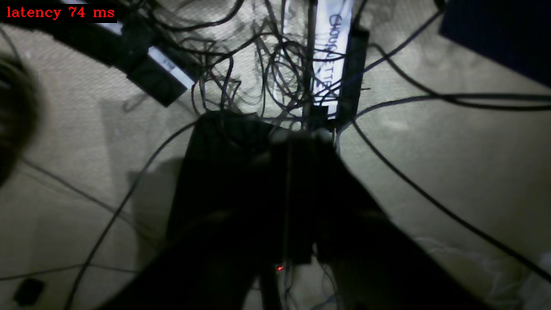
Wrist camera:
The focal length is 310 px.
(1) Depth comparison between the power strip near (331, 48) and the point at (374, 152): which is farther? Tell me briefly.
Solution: The point at (374, 152) is deeper.
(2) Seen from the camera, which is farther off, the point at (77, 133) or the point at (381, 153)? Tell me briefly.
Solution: The point at (381, 153).
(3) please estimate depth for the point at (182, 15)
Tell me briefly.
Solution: Maybe 587 millimeters.
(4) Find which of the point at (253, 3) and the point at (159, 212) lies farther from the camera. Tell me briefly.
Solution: Farther: the point at (159, 212)
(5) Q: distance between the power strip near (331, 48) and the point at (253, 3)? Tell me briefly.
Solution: Somewhere around 162 millimeters.
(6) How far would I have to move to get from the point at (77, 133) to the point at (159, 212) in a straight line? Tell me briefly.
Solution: Straight line: 244 millimeters.
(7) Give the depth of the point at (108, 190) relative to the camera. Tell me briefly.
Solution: It's roughly 741 millimeters from the lens.
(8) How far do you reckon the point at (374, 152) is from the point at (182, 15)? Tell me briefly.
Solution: ~537 millimeters
